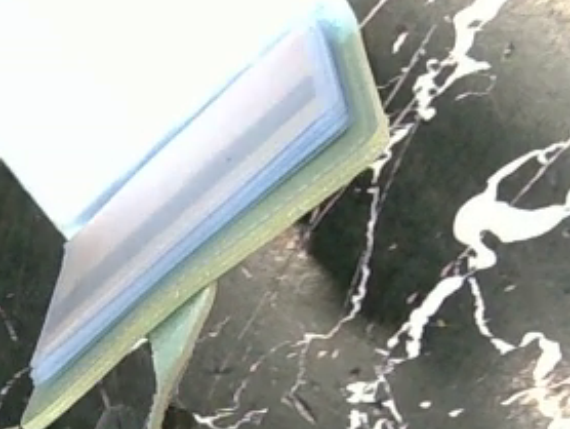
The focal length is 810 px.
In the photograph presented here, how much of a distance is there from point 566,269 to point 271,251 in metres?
0.076

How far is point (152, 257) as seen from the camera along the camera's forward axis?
168mm

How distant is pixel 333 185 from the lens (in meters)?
0.145

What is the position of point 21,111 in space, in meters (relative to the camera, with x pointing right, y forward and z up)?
(-0.078, 0.235, 0.031)

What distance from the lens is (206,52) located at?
0.221m

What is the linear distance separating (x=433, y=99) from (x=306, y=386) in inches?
3.40

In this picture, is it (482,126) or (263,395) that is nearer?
(482,126)

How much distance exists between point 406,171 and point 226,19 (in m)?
0.062

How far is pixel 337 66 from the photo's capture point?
0.168 meters

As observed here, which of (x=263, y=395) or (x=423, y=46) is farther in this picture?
(x=263, y=395)

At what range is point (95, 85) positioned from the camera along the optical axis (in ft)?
0.752

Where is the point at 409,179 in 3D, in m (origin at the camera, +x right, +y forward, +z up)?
(0.031, 0.220, 0.008)

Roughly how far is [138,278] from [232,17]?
0.085 m

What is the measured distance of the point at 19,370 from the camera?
25.5 cm

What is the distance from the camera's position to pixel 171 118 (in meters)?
0.226

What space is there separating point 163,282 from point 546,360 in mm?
115

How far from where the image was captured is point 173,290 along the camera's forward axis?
6.03 inches

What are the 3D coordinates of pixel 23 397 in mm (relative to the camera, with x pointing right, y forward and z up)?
(-87, 256, -61)

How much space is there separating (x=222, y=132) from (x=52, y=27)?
7.0 cm

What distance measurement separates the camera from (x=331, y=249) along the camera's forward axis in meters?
0.227
